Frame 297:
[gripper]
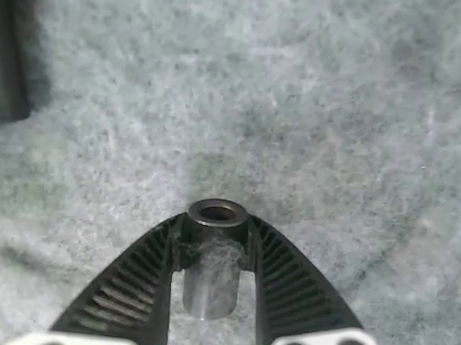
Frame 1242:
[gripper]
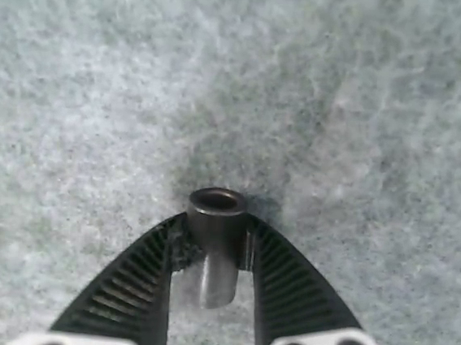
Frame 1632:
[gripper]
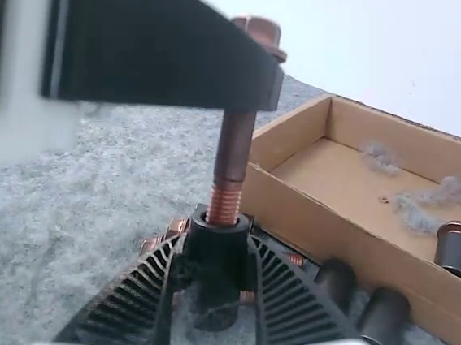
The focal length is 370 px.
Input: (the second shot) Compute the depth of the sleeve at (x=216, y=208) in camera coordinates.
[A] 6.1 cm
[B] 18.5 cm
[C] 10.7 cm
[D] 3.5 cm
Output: C
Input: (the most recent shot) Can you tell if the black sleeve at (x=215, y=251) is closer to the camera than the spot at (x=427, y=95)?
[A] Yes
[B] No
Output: A
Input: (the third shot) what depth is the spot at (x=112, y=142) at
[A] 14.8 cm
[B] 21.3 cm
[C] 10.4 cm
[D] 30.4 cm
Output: D
